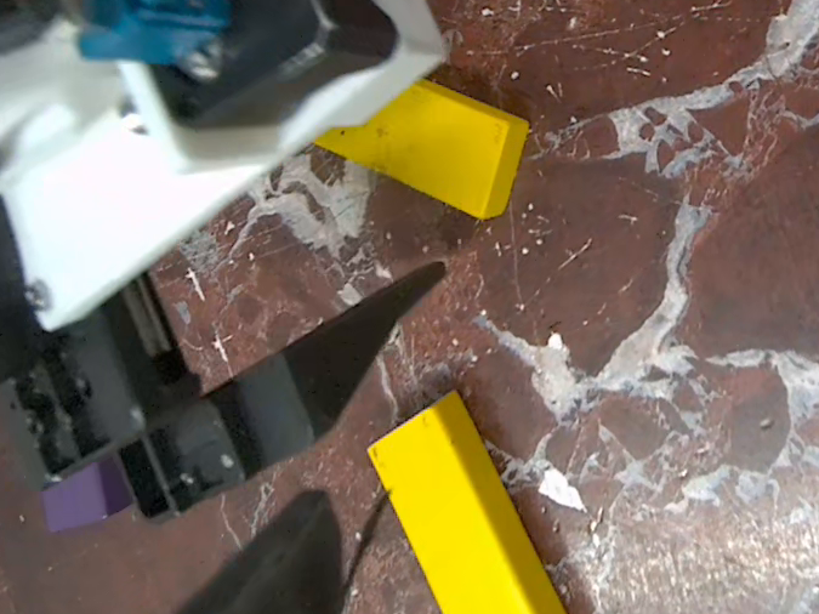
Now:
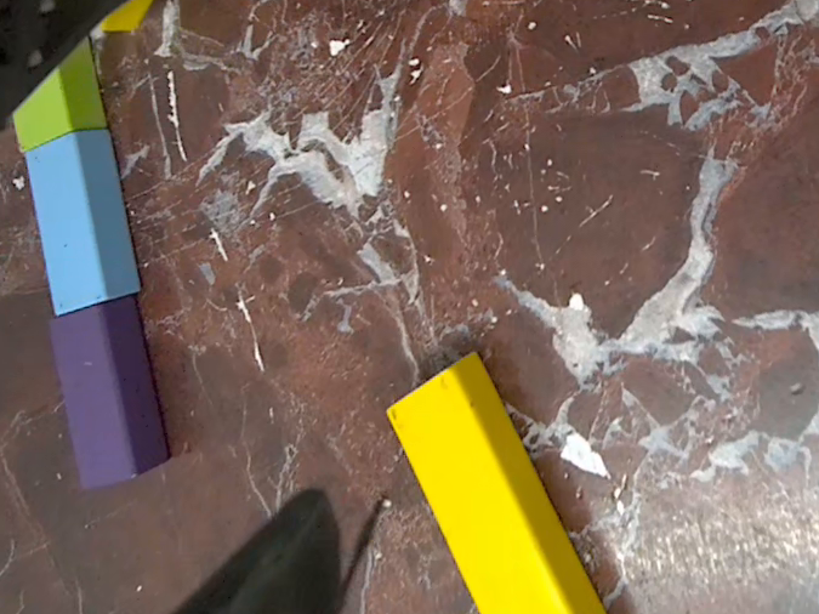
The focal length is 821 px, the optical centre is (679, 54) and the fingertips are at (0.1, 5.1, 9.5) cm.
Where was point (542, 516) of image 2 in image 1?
[520, 548]
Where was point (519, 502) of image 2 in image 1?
[497, 535]
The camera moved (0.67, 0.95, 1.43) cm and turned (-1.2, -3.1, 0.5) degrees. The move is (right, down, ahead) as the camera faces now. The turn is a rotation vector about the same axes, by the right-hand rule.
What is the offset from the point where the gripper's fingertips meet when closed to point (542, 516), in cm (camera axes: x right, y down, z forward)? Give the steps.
In image 1: (520, 548)
Lens distortion: small
Corrected for the turn = (520, 548) rotated by (1.2, 3.1, -0.5) degrees = (571, 522)
Disparity in x = 571 − 542 = 29 px
Pixels from centre = 571 − 679 = -108 px
Depth = (focal length × move right − pixels from centre × move ahead) ÷ disparity = (821 × 0.67 − (-108) × 1.43) ÷ 29 = (550.07 − (-154.44)) ÷ 29 = 704.51 ÷ 29 = 24.3 cm
Right of the camera ≈ -4.0 cm
Down from the camera ≈ 12.7 cm
Offset = (right, down, depth) − fingertips = (-4.0, 12.7, 24.3) − (0.1, 5.1, 9.5) = (-4.1, 7.6, 14.8) cm
If I closed now, would that point be between the fingertips? no
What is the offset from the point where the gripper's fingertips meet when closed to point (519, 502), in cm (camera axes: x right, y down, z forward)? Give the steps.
In image 1: (497, 535)
Lens distortion: small
Corrected for the turn = (497, 535) rotated by (1.2, 3.1, -0.5) degrees = (549, 509)
Disparity in x = 549 − 519 = 30 px
Pixels from centre = 549 − 679 = -130 px
Depth = (focal length × move right − pixels from centre × move ahead) ÷ disparity = (821 × 0.67 − (-130) × 1.43) ÷ 30 = (550.07 − (-185.9)) ÷ 30 = 735.97 ÷ 30 = 24.5 cm
Right of the camera ≈ -4.8 cm
Down from the camera ≈ 12.5 cm
Offset = (right, down, depth) − fingertips = (-4.8, 12.5, 24.5) − (0.1, 5.1, 9.5) = (-4.9, 7.4, 15.0) cm
If I closed now, would that point be between the fingertips? no
